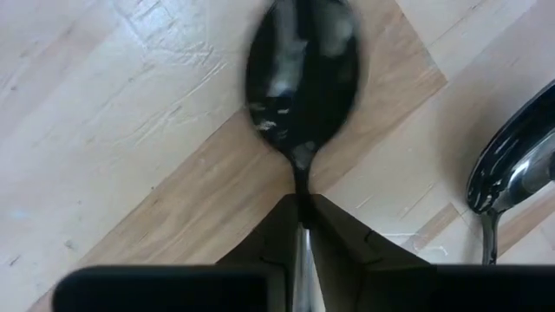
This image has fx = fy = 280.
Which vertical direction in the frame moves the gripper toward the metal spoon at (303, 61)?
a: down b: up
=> b
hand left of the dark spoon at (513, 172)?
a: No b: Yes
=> b
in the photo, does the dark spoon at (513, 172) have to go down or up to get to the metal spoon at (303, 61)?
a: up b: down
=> a
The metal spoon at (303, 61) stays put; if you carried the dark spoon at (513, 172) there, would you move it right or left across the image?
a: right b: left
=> b
